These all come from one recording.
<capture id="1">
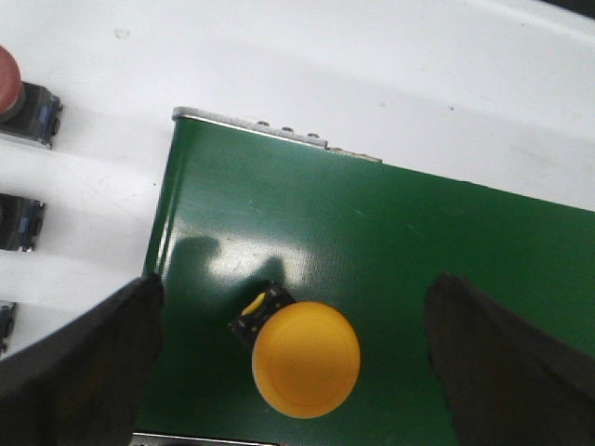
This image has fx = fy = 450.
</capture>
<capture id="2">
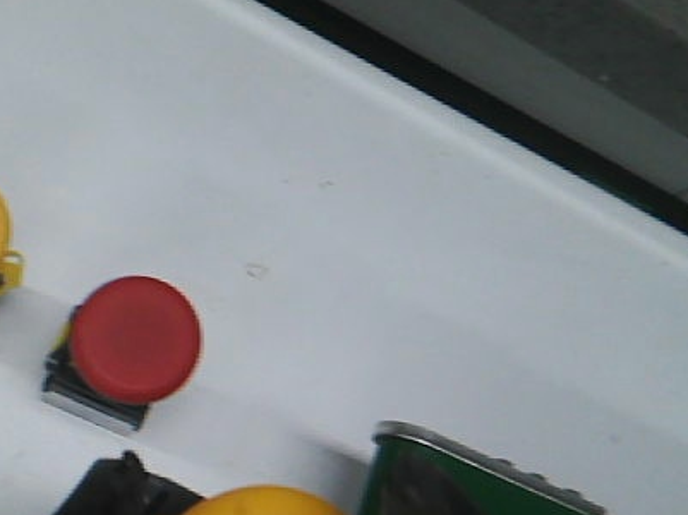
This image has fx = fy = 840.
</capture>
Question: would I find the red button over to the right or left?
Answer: Left.

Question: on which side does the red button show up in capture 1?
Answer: Left.

